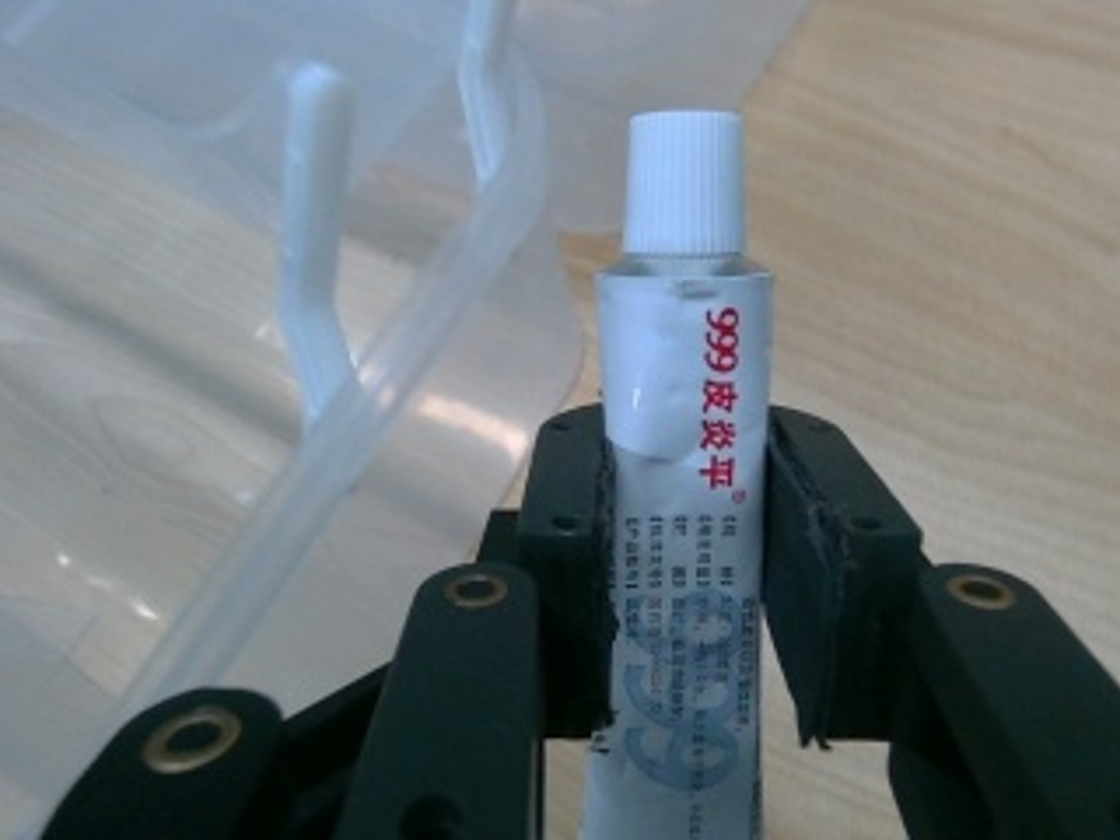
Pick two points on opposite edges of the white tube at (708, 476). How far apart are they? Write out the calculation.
True span ≈ 1.8 cm
Edge pixels: (614, 475), (764, 478)
Apparent span = √((764 − 614)² + (478 − 475)²) = 150 px
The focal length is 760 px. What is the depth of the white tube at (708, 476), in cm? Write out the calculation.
Distance = focal length × true span ÷ apparent span = 760 × 1.8 ÷ 150 = 9.1 cm
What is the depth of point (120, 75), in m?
0.31
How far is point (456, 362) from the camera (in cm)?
24.7
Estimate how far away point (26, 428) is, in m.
0.26
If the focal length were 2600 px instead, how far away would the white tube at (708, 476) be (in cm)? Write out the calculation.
Distance = focal length × true span ÷ apparent span = 2600 × 1.8 ÷ 150 = 31.2 cm
